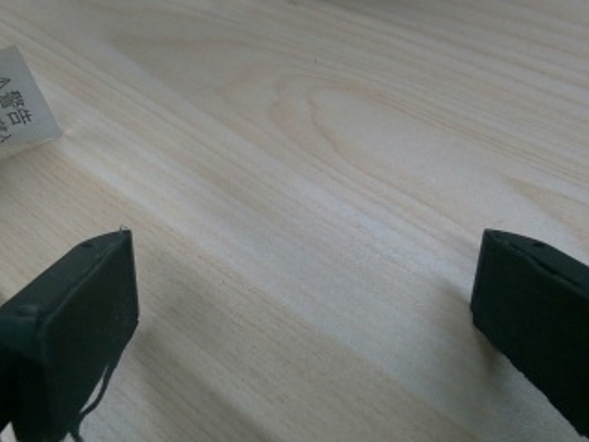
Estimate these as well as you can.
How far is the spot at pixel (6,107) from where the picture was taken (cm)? 11.7
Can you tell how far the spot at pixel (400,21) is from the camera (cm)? 16.1
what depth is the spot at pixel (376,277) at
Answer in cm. 10.8
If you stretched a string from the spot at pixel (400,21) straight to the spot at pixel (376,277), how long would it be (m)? 0.110
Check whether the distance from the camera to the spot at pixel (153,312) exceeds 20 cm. No
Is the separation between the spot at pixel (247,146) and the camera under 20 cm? Yes
